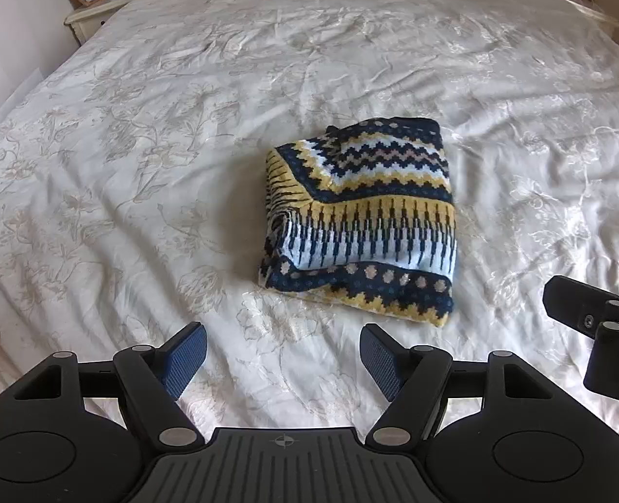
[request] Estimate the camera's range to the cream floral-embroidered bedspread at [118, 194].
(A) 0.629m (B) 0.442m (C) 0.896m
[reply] B
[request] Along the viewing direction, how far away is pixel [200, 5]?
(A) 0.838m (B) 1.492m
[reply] A
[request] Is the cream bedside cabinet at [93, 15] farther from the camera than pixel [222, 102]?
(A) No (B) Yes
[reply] B
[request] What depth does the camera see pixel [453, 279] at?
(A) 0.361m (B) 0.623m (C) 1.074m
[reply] A
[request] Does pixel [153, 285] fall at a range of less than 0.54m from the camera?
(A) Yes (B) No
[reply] A
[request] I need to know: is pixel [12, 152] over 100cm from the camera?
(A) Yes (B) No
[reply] B
